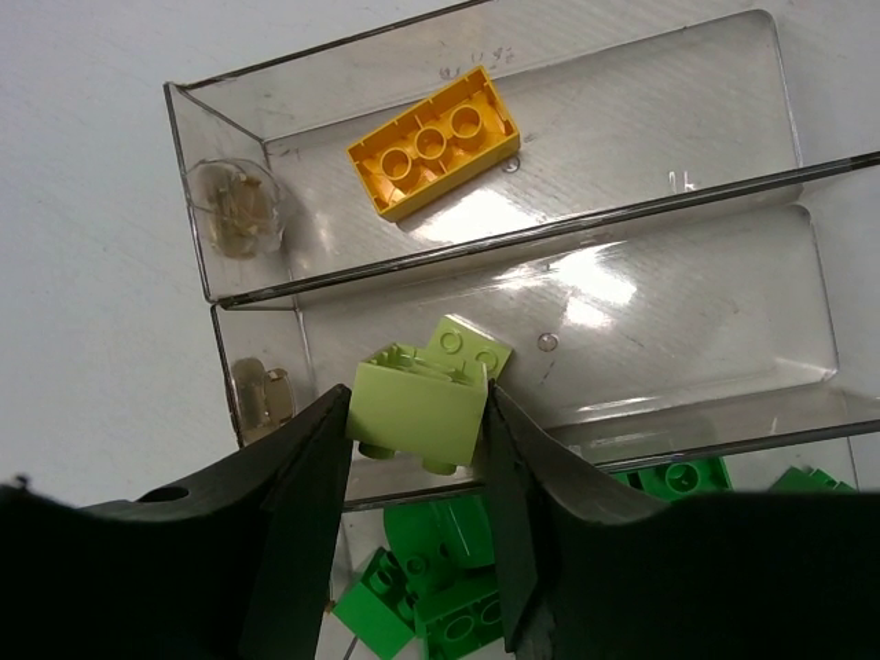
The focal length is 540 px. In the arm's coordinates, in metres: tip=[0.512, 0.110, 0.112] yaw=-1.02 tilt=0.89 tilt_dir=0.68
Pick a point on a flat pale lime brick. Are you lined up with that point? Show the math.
Flat pale lime brick: pixel (468, 347)
Going straight down, the gripper lands at: (417, 398)
Error right in the picture ≈ 0.006 m
Error up in the picture ≈ 0.012 m
Picture right, in the arm's axes = (cos(yaw), sin(yaw)) = (cos(-1.02), sin(-1.02)) = (0.523, -0.852)
Picture up, in the arm's axes = (-sin(yaw), cos(yaw)) = (0.852, 0.523)
Move = error right × picture right + error up × picture up = 0.006 × (0.523, -0.852) + 0.012 × (0.852, 0.523) = (0.013, 0.001) m
Target = tip + move = (0.512, 0.110) + (0.013, 0.001) = (0.525, 0.111) m
Length of the move = √(0.013² + 0.001²) = 0.013 m
Lined up (within 0.02 m)? 0.013 < 0.02, so yes
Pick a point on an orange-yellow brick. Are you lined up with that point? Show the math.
Orange-yellow brick: pixel (432, 142)
Going straight down, the gripper lands at: (417, 398)
Error right in the picture ≈ -0.009 m (as if seen from straight overhead; perspective puts the point's pixel right of the landing spot)
Error up in the picture ≈ 0.097 m
Picture right, in the arm's axes = (cos(yaw), sin(yaw)) = (cos(-1.02), sin(-1.02)) = (0.523, -0.852)
Picture up, in the arm's axes = (-sin(yaw), cos(yaw)) = (0.852, 0.523)
Move = error right × picture right + error up × picture up = -0.009 × (0.523, -0.852) + 0.097 × (0.852, 0.523) = (0.078, 0.058) m
Target = tip + move = (0.512, 0.110) + (0.078, 0.058) = (0.590, 0.168) m
Length of the move = √(0.078² + 0.058²) = 0.097 m
Lined up (within 0.02 m)? 0.097 ≥ 0.02, so no
